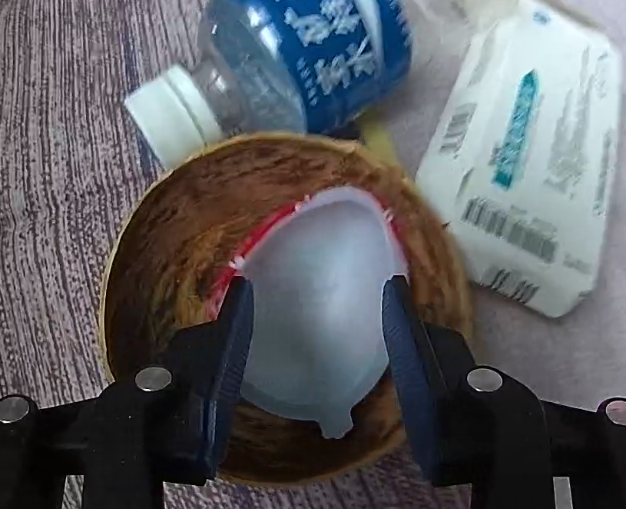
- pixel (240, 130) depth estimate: 13.8 cm.
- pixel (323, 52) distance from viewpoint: 12.5 cm.
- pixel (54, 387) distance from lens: 14.1 cm.
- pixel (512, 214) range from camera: 14.9 cm.
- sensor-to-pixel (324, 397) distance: 13.2 cm.
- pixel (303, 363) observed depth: 13.4 cm.
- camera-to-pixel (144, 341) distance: 12.8 cm.
